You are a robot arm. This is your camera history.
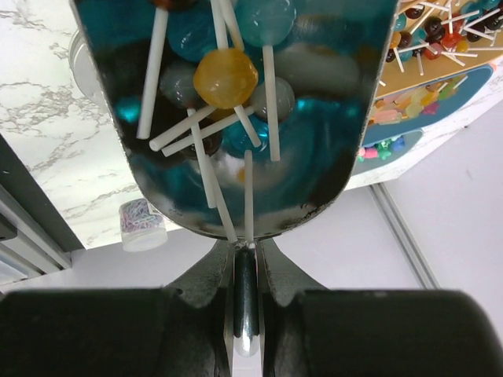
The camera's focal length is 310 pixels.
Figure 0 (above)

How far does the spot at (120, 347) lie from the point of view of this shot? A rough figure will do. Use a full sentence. Measured from the camera, the spot at (120, 347) is 3 cm away.
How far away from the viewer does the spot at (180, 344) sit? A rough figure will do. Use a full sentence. Judging by eye, the spot at (180, 344) is 3 cm from the camera.
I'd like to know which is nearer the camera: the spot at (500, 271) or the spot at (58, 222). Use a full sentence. From the camera's viewpoint, the closer of the spot at (500, 271) and the spot at (58, 222) is the spot at (58, 222).
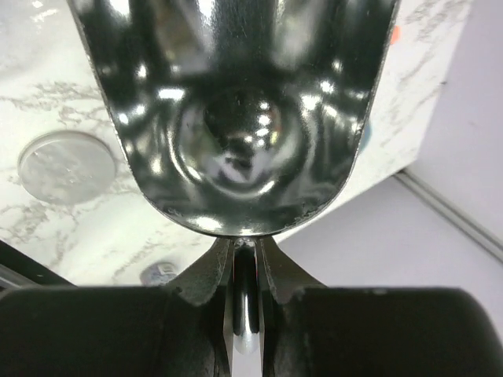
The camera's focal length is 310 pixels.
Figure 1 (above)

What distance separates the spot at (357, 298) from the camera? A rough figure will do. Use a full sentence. The camera sees the spot at (357, 298) at a depth of 3 cm.
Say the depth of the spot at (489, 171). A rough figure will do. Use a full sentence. Along the camera's viewing axis, the spot at (489, 171) is 56 cm out.
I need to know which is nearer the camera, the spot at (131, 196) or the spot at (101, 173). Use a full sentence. Of the spot at (101, 173) and the spot at (131, 196), the one nearer the lens is the spot at (101, 173).
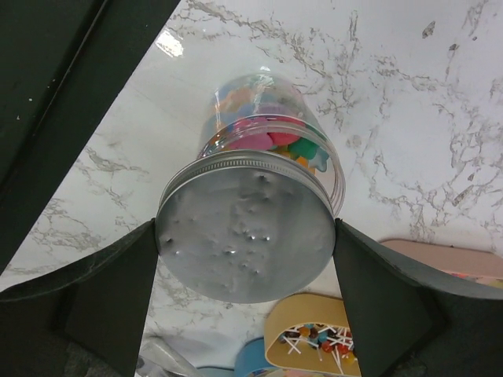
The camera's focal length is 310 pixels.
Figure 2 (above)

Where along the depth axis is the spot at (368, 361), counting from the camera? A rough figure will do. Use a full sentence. The spot at (368, 361) has a depth from the camera of 10 cm.
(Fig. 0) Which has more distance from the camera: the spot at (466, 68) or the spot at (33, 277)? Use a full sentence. Between the spot at (33, 277) and the spot at (466, 68), the more distant from the lens is the spot at (33, 277).
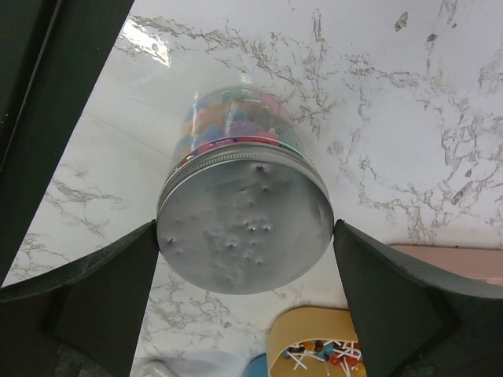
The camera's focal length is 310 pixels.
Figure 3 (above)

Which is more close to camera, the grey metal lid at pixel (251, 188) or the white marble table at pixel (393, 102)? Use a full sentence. Of the white marble table at pixel (393, 102) and the grey metal lid at pixel (251, 188), the one nearer the lens is the grey metal lid.
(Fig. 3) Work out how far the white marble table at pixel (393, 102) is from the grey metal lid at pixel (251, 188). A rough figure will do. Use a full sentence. Measured point to point, the white marble table at pixel (393, 102) and the grey metal lid at pixel (251, 188) are 15 cm apart.
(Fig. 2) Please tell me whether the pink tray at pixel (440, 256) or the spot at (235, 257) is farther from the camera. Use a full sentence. Ranking the pink tray at pixel (440, 256) and the spot at (235, 257) by depth, the farther comes out as the pink tray at pixel (440, 256).
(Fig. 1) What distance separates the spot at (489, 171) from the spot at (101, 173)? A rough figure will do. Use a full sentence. Between the spot at (489, 171) and the spot at (101, 173), the distance is 65 cm.
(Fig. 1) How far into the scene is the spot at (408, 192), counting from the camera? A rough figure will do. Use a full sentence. Along the camera's viewing axis, the spot at (408, 192) is 74 cm out.
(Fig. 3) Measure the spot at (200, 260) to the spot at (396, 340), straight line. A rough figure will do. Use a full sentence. The estimated distance from the spot at (396, 340) to the spot at (200, 260) is 9 cm.
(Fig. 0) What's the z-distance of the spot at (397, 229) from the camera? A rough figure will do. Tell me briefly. The scene depth at the spot at (397, 229) is 76 cm.
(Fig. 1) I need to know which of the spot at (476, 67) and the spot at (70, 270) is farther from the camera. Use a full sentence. For the spot at (476, 67) versus the spot at (70, 270), the deeper object is the spot at (476, 67).
